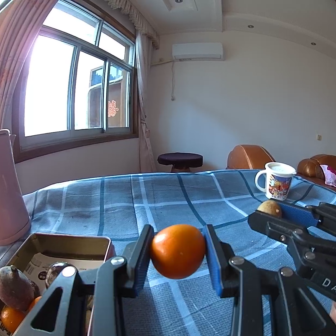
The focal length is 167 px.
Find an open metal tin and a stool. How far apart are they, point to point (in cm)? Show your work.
Open metal tin: pixel (46, 243), depth ~ 19.4 cm
Stool: pixel (180, 161), depth ~ 208.5 cm
Difference across the image ~ 47.3 cm
Depth difference = 208.5 - 19.4 = 189.1 cm
Total distance = sqrt(difference across the image**2 + depth difference**2) = sqrt(47.3**2 + 189.1**2) = 194.9 cm
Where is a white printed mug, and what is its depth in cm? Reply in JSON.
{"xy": [277, 184], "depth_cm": 41.6}
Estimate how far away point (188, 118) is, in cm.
239.6
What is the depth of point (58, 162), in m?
1.04
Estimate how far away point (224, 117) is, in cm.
227.6
